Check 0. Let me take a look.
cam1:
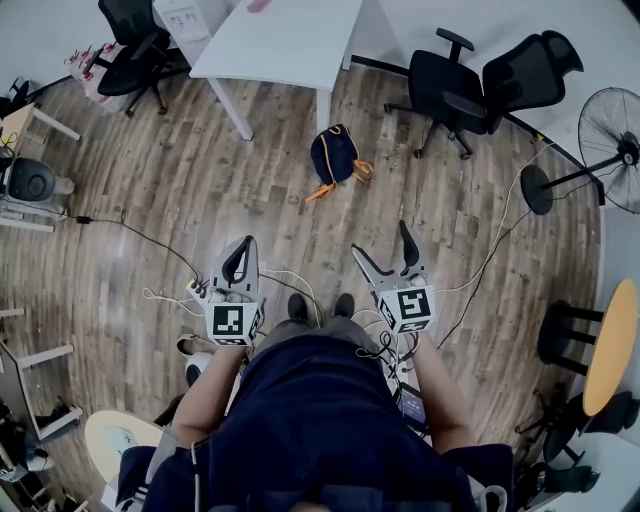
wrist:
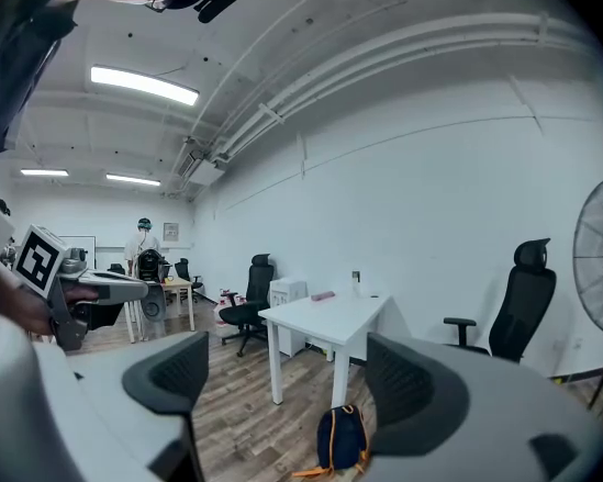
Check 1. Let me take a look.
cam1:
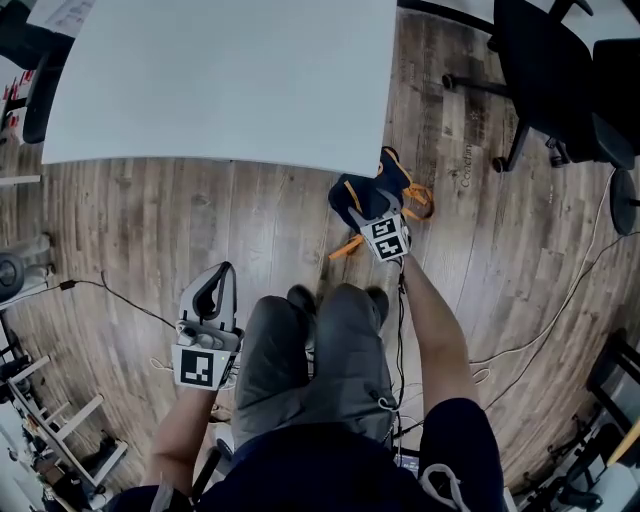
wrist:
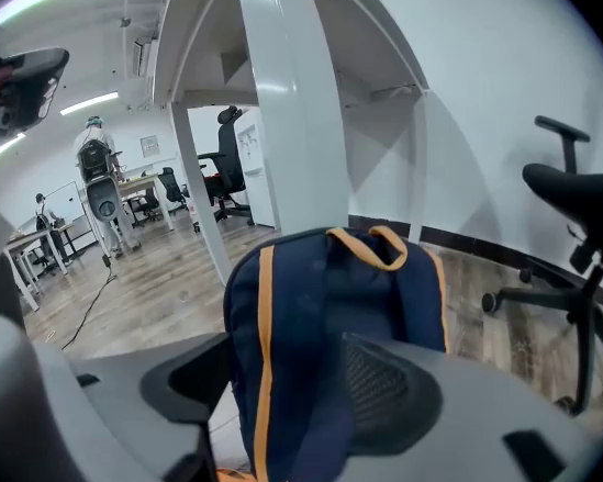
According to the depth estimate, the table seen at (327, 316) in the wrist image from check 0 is 0.88 m from the camera.
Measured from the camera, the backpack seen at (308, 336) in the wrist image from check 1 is 0.11 m away.
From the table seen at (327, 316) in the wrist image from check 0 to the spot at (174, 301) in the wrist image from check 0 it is 4.39 m.
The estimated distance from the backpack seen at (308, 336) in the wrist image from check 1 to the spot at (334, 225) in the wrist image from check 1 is 0.10 m.
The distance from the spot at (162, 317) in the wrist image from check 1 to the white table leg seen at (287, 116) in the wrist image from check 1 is 0.73 m.
